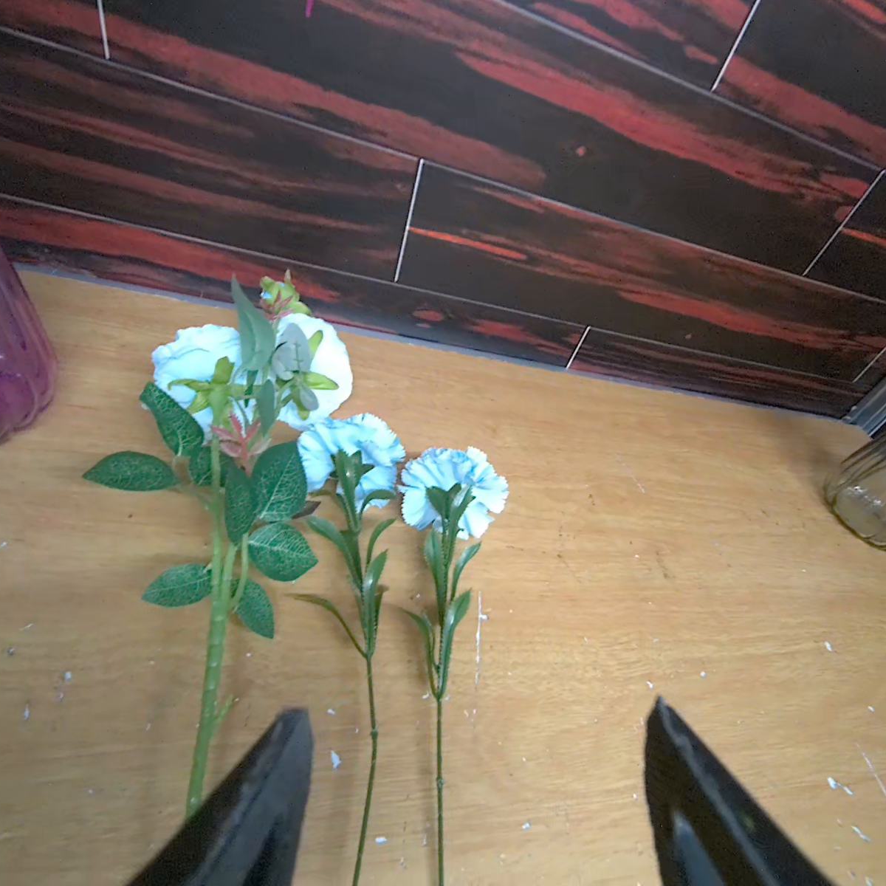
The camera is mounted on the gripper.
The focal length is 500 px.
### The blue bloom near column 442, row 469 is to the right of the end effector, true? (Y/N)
N

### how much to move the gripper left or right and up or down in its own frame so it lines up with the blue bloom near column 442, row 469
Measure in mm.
left: 16mm, then down: 70mm

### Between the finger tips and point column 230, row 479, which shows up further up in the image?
point column 230, row 479

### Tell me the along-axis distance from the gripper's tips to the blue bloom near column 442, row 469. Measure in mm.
~221mm

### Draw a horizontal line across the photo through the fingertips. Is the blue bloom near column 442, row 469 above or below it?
above

